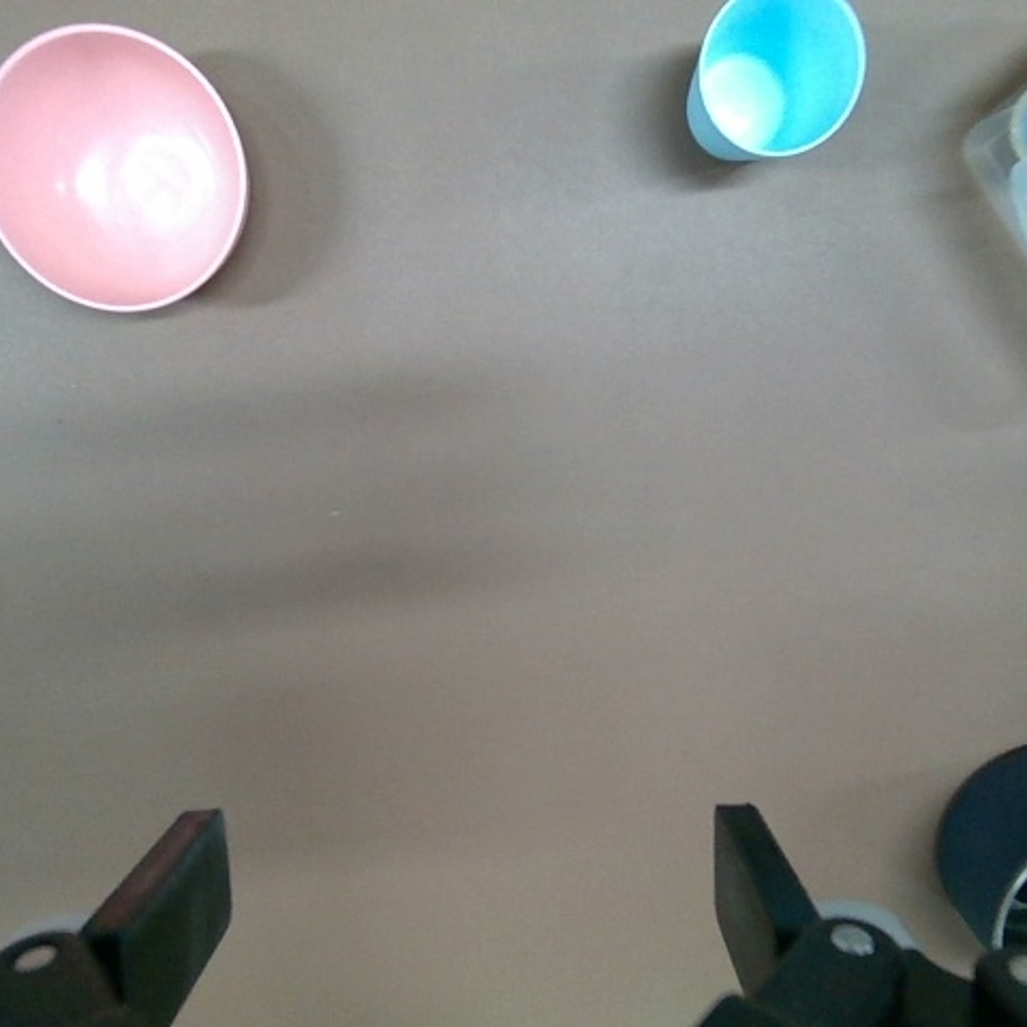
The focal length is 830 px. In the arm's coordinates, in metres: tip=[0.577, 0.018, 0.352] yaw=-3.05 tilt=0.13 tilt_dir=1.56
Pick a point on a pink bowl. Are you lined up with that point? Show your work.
Pink bowl: at (108, 150)
Going straight down, the gripper lands at: (513, 473)
Offset right in the image ≈ -0.220 m
Offset up in the image ≈ 0.186 m
Image right, in the arm's axes = (cos(yaw), sin(yaw)) = (cos(-3.05), sin(-3.05)) = (-0.996, -0.091)
Image up, in the arm's axes = (-sin(yaw), cos(yaw)) = (0.091, -0.996)
Move = offset right · image right + offset up · image up = -0.220 · (-0.996, -0.091) + 0.186 · (0.091, -0.996) = (0.236, -0.165) m
New position = tip + move = (0.577, 0.018) + (0.236, -0.165) = (0.813, -0.147) m
Distance to move = √(0.236² + (-0.165)²) = 0.288 m
Lined up (within 0.02 m)? 0.288 ≥ 0.02, so no
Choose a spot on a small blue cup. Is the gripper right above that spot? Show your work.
Small blue cup: at (784, 63)
Going straight down, the gripper lands at: (513, 473)
Offset right in the image ≈ 0.148 m
Offset up in the image ≈ 0.226 m
Image right, in the arm's axes = (cos(yaw), sin(yaw)) = (cos(-3.05), sin(-3.05)) = (-0.996, -0.091)
Image up, in the arm's axes = (-sin(yaw), cos(yaw)) = (0.091, -0.996)
Move = offset right · image right + offset up · image up = 0.148 · (-0.996, -0.091) + 0.226 · (0.091, -0.996) = (-0.127, -0.239) m
New position = tip + move = (0.577, 0.018) + (-0.127, -0.239) = (0.450, -0.221) m
Distance to move = √((-0.127)² + (-0.239)²) = 0.271 m
Lined up (within 0.02 m)? 0.271 ≥ 0.02, so no
